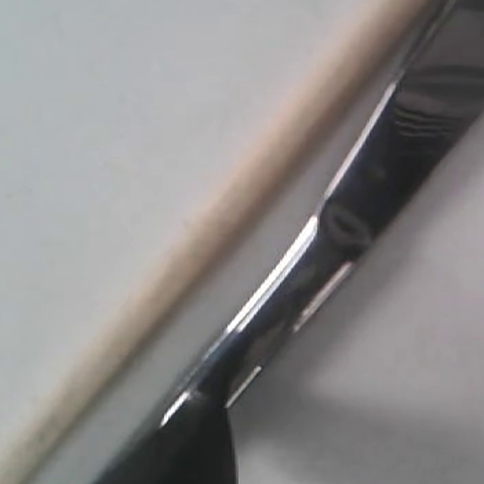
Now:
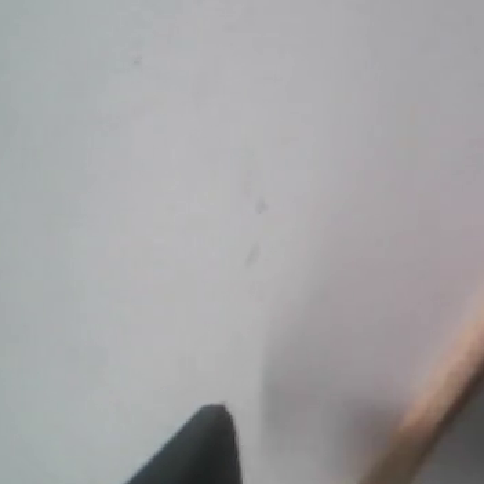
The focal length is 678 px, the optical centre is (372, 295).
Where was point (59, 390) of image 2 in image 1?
out of view
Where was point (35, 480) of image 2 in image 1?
out of view
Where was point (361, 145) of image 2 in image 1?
out of view
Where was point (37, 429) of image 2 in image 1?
out of view
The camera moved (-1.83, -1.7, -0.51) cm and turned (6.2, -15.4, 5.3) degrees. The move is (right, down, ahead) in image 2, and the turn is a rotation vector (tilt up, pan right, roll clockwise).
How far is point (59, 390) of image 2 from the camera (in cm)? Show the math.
In image 1: out of view, so can't triangulate
Depth: about 14.8 cm
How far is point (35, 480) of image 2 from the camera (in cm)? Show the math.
In image 1: out of view, so can't triangulate
Depth: about 15.6 cm
